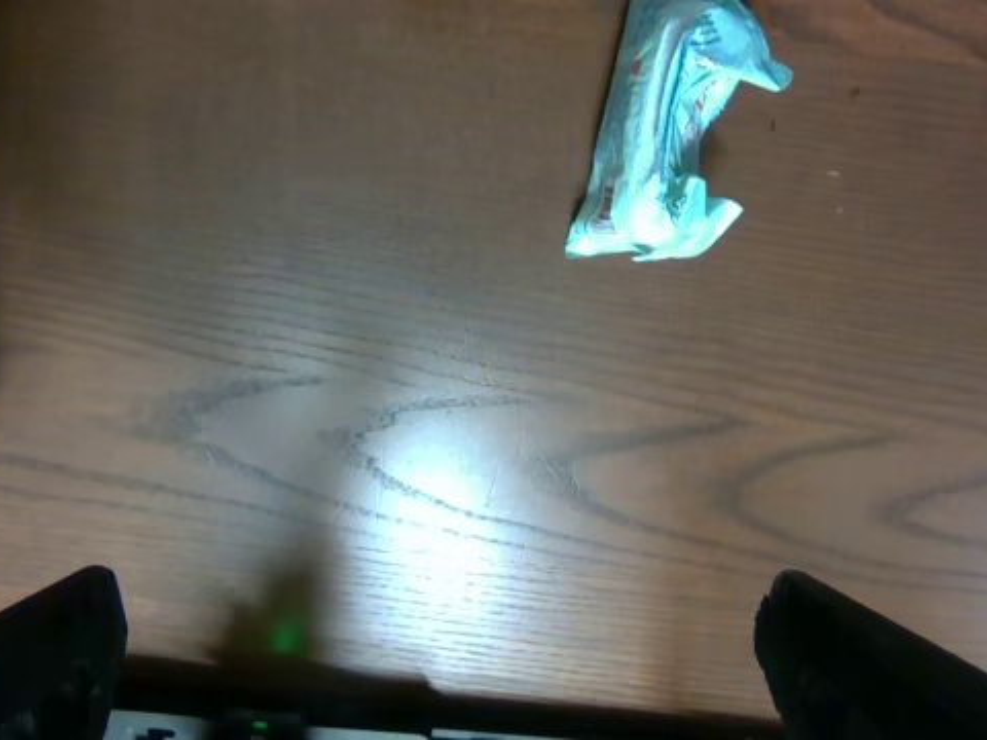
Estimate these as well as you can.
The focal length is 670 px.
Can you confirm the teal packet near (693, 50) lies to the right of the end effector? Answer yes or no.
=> yes
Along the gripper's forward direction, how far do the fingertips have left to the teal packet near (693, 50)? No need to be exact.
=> Roughly 8 inches.
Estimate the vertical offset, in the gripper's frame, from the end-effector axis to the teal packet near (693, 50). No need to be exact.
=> 3 inches up.
